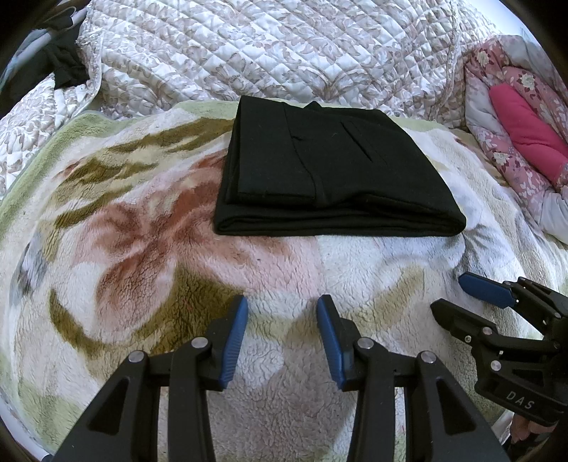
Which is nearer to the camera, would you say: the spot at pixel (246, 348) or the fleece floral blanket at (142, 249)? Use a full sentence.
Between the spot at pixel (246, 348) and the fleece floral blanket at (142, 249), the lens is nearest to the spot at pixel (246, 348).
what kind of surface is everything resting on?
a soft floral blanket, seemingly on a bed
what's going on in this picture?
a folded black garment is lying on a fuzzy floral blanket, with black gripper fingers with blue tips in front of it and quilted bedding behind.
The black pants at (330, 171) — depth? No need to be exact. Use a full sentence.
The camera is separated from the black pants at (330, 171) by 15 cm.
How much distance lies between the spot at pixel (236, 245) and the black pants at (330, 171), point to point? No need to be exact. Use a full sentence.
The spot at pixel (236, 245) and the black pants at (330, 171) sit about 8 cm from each other.
